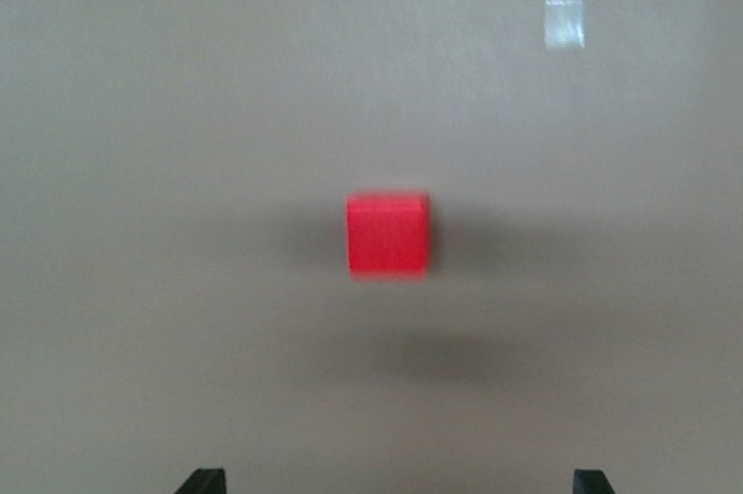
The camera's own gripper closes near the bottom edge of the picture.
In the wrist view, the vertical jog that puts the tool tip in line with the red block at (388, 223) is 0.07 m up.
In the left-right direction, the red block at (388, 223) is displaced from the claw by 0.02 m left.
In the pointing direction, the distance still to close between the jaws and the red block at (388, 223) is 0.21 m.
